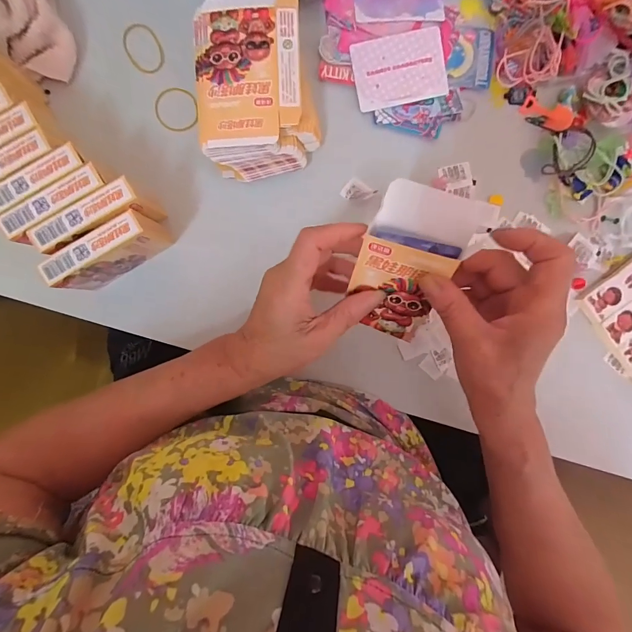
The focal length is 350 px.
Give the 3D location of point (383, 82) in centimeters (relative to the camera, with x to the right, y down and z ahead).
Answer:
(6.6, -22.5, 33.6)

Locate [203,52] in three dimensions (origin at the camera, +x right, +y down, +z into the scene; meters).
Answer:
(-0.097, -0.226, 0.298)

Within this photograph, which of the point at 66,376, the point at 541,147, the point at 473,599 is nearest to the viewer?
the point at 473,599

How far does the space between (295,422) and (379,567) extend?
113 mm

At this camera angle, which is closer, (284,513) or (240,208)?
(284,513)

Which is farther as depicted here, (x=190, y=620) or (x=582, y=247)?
(x=582, y=247)

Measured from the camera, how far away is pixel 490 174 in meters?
0.345

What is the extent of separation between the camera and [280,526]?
0.620 feet

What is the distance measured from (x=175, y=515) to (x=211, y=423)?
0.103 m

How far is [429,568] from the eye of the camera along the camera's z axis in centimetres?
19.8

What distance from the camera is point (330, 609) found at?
6.26 inches

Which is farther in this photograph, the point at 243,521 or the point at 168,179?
the point at 168,179

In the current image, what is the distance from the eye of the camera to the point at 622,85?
1.059ft

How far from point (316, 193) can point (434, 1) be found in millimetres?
213

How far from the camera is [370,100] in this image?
33.7cm

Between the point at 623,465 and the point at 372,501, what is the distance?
0.311m

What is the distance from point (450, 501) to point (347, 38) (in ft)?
1.397

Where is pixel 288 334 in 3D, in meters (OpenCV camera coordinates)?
(-0.019, 0.013, 0.247)

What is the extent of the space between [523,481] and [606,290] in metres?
0.214

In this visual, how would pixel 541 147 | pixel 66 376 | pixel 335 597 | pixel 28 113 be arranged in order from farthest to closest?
1. pixel 66 376
2. pixel 541 147
3. pixel 28 113
4. pixel 335 597

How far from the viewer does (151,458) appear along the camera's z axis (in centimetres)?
22.8

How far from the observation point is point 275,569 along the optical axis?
0.553 ft

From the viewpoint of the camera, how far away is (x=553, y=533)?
25.1cm
